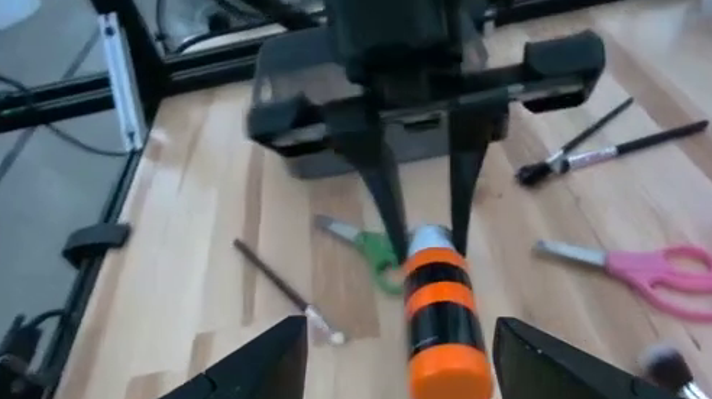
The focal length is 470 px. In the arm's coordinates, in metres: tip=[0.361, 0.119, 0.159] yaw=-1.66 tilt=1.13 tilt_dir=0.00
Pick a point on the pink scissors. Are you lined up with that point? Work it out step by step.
Pink scissors: at (644, 268)
Going straight down, the gripper lands: below the picture
Offset right in the picture ~ 0.149 m
Offset up in the picture ~ 0.142 m
Picture right, in the arm's axes = (cos(yaw), sin(yaw)) = (cos(-1.66), sin(-1.66)) = (-0.089, -0.996)
Picture up, in the arm's axes = (-sin(yaw), cos(yaw)) = (0.996, -0.089)
Move = offset right * picture right + offset up * picture up = 0.149 * (-0.089, -0.996) + 0.142 * (0.996, -0.089) = (0.128, -0.161) m
Target = tip + move = (0.361, 0.119) + (0.128, -0.161) = (0.489, -0.042) m
Distance to move = sqrt(0.128**2 + (-0.161)**2) = 0.206 m
Lined up (within 0.02 m)? 0.206 >= 0.02, so no
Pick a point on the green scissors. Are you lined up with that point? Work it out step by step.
Green scissors: at (372, 243)
Going straight down, the gripper lands: below the picture
Offset right in the picture ~ -0.030 m
Offset up in the picture ~ 0.195 m
Picture right, in the arm's axes = (cos(yaw), sin(yaw)) = (cos(-1.66), sin(-1.66)) = (-0.089, -0.996)
Picture up, in the arm's axes = (-sin(yaw), cos(yaw)) = (0.996, -0.089)
Move = offset right * picture right + offset up * picture up = -0.030 * (-0.089, -0.996) + 0.195 * (0.996, -0.089) = (0.197, 0.013) m
Target = tip + move = (0.361, 0.119) + (0.197, 0.013) = (0.558, 0.132) m
Distance to move = sqrt(0.197**2 + 0.013**2) = 0.197 m
Lined up (within 0.02 m)? 0.197 >= 0.02, so no
